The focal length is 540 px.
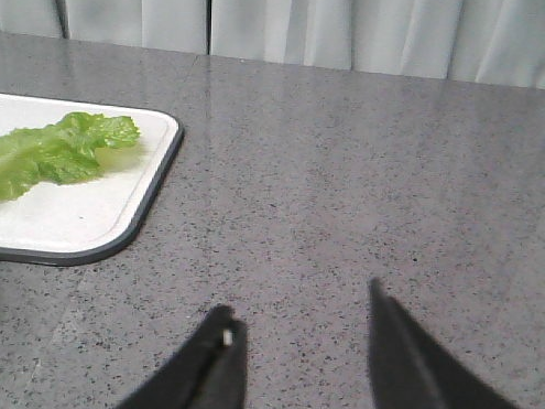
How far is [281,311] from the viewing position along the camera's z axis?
1.182 ft

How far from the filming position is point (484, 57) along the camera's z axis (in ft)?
2.426

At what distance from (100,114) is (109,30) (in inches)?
10.74

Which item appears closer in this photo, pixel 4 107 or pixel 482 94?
pixel 4 107

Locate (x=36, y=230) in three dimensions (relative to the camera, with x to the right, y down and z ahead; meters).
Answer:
(-0.170, 0.019, 0.402)

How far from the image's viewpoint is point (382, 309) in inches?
4.23

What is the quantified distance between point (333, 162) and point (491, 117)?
0.259 metres

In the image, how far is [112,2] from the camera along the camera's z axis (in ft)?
2.434

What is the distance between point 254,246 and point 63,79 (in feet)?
1.228

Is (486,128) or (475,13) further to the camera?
(475,13)

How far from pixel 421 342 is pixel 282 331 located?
0.260 m

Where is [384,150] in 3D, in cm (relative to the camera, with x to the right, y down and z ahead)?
(11.9, -5.7, 56.7)

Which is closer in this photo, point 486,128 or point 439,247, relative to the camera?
point 439,247

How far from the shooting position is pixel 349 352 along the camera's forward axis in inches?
13.22

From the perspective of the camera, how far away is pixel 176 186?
478mm

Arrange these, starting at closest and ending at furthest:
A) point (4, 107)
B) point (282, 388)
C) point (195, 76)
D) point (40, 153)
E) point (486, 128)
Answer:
point (282, 388) < point (40, 153) < point (4, 107) < point (486, 128) < point (195, 76)

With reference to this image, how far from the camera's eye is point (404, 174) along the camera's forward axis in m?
0.525

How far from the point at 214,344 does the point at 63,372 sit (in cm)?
25.0

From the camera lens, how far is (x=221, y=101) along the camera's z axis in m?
0.635

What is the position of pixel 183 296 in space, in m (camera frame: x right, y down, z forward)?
(-0.059, 0.061, 0.365)

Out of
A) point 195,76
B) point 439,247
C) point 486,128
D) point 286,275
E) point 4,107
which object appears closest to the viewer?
point 286,275

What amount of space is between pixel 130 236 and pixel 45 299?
7.4 cm

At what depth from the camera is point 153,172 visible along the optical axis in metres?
0.480
